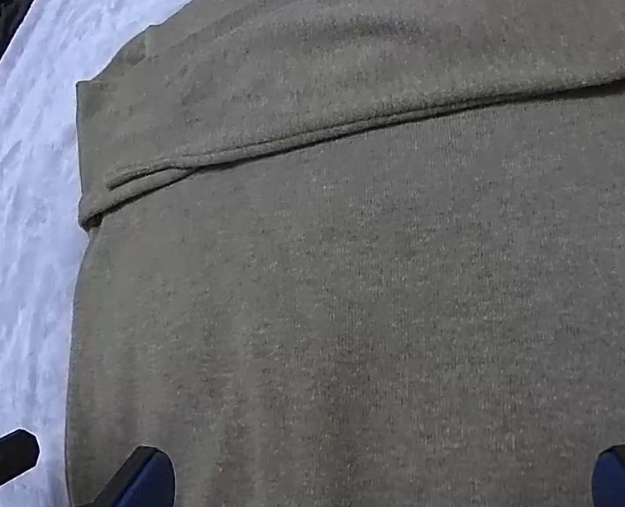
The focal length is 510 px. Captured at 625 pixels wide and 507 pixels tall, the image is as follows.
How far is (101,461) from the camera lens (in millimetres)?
298

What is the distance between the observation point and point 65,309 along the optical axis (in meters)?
0.375

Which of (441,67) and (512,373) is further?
(441,67)

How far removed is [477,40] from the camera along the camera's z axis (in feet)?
0.849

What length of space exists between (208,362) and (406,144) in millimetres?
157

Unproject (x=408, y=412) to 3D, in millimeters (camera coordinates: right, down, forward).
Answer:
(41, 69, 210)

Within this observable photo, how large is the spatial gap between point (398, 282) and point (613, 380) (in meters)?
0.105

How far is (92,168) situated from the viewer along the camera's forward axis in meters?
0.397

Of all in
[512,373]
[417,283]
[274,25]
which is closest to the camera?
[512,373]

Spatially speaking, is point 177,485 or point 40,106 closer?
point 177,485

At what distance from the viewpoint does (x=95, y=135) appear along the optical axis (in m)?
0.410

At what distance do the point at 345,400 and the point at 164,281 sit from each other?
0.146 meters

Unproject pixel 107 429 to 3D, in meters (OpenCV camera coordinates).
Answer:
(-0.138, 0.111, 0.302)

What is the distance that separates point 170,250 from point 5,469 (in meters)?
0.171

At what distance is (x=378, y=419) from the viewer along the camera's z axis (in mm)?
215

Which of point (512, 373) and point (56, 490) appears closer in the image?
point (512, 373)

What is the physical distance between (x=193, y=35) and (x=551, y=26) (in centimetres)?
27.8

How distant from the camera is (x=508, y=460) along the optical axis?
0.601 ft

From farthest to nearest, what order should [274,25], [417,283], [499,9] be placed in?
1. [274,25]
2. [499,9]
3. [417,283]

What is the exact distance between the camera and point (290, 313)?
0.253m

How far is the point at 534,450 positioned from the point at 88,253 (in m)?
0.332

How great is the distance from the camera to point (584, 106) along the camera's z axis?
0.215m

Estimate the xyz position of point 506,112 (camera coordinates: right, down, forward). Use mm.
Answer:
(94, -73, 235)
